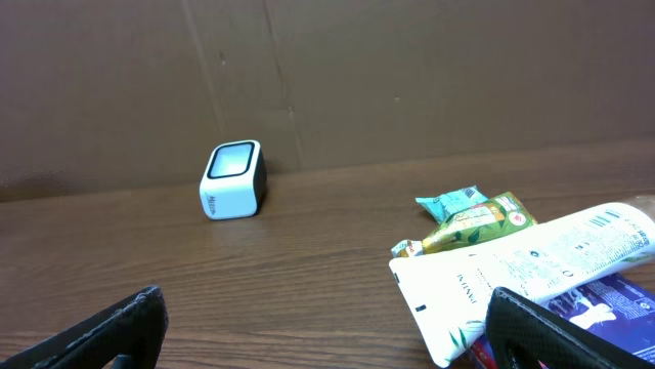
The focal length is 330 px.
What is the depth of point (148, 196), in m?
0.677
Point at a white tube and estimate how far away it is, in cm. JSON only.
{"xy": [595, 242], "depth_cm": 23.4}
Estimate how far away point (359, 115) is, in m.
0.595
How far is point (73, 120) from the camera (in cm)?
69.5
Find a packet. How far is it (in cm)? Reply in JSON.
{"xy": [442, 205], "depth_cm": 40.8}
